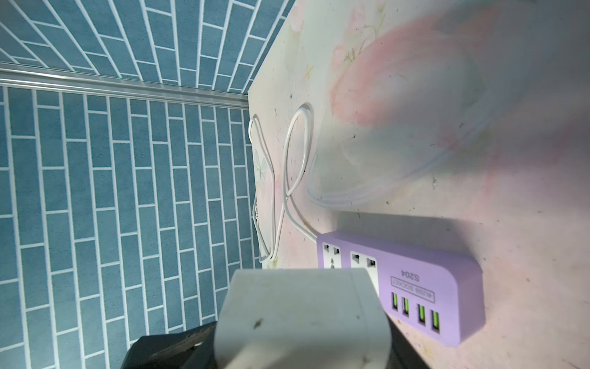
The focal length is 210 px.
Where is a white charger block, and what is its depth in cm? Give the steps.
Position in the image: (300, 318)
Opposite edges: (219, 318), (388, 318)
Size in pixels = 388 - 219 = 169 px
Physical size: about 5.9 cm
Distance from the camera = focal length * physical size / size in pixels = 210 * 5.9 / 169 = 7.3 cm
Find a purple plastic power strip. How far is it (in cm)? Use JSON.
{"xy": [435, 278], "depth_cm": 13.7}
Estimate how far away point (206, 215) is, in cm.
60.6
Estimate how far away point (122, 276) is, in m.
0.51
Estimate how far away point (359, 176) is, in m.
0.23
